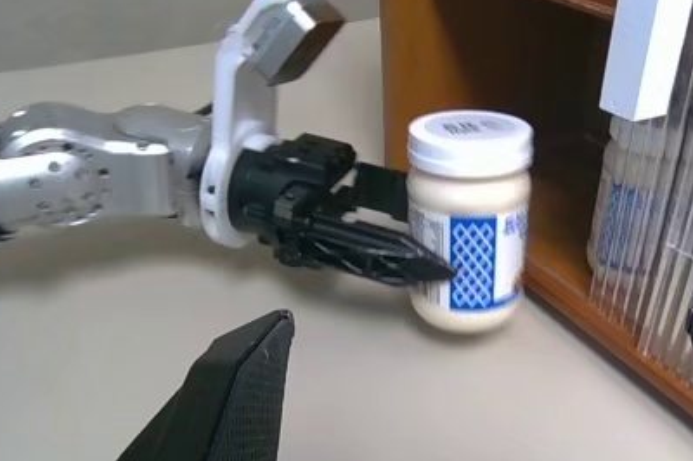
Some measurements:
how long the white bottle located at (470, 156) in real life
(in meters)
~0.102 meters
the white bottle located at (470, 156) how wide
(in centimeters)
~5.1 centimeters
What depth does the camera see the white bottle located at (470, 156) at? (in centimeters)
~28.2 centimeters
